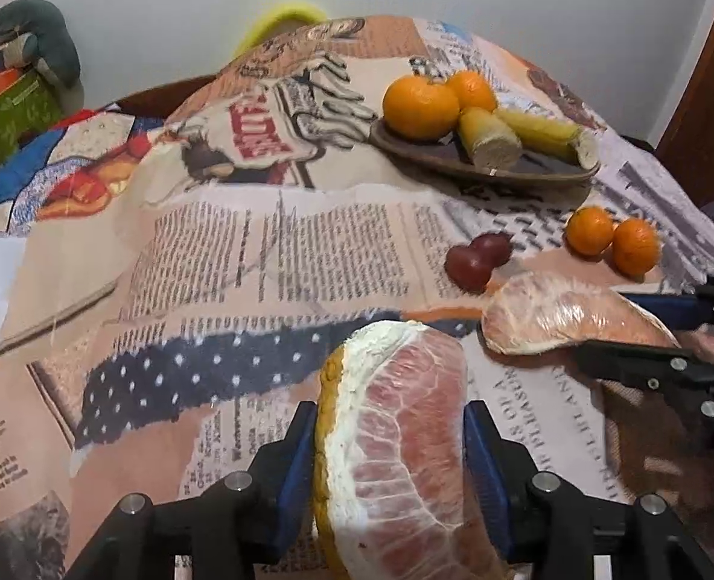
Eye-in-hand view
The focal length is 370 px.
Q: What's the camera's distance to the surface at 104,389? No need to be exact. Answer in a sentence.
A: The picture puts the surface at 104,389 at a depth of 137 millimetres.
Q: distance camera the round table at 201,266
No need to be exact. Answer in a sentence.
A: The distance between the camera and the round table at 201,266 comes out to 174 millimetres.
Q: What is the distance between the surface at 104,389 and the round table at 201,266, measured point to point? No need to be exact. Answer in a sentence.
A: The vector from the surface at 104,389 to the round table at 201,266 has a length of 77 millimetres.
